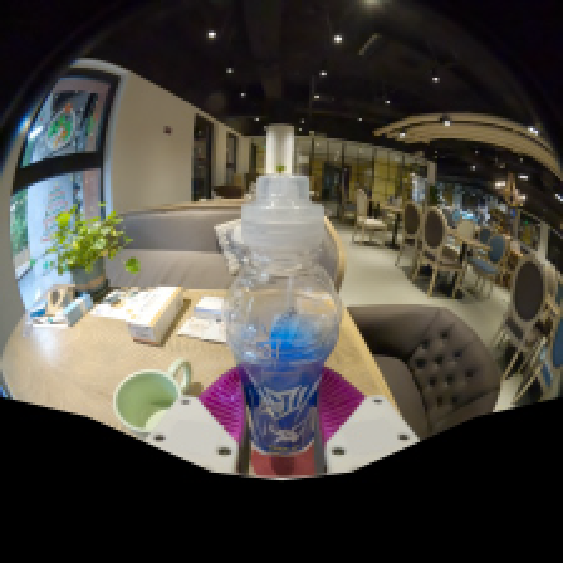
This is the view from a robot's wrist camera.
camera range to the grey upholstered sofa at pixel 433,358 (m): 0.59
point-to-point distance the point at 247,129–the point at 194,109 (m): 2.57
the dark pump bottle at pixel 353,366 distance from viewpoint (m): Not in view
